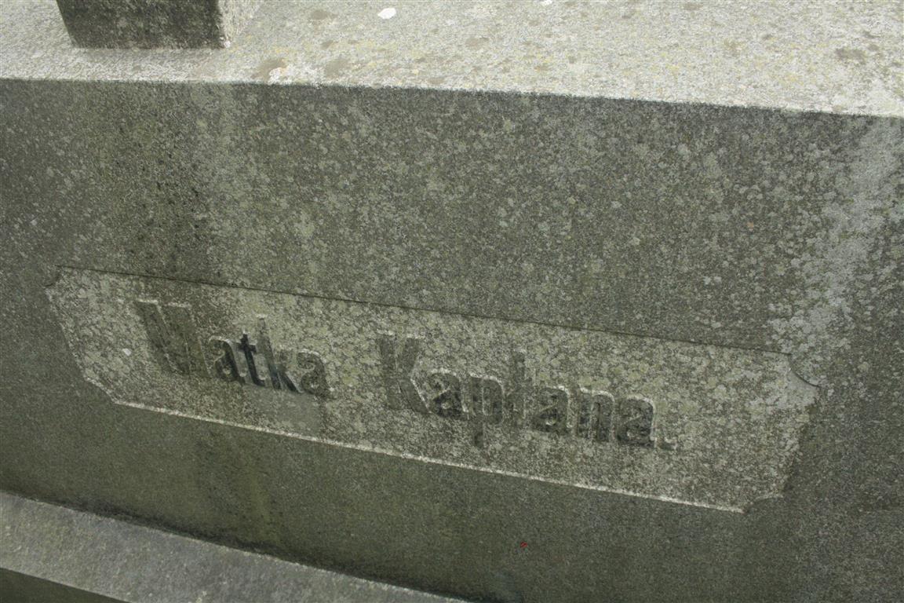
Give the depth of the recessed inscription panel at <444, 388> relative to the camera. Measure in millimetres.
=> about 741 millimetres
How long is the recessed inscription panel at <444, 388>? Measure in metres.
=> about 0.480 metres
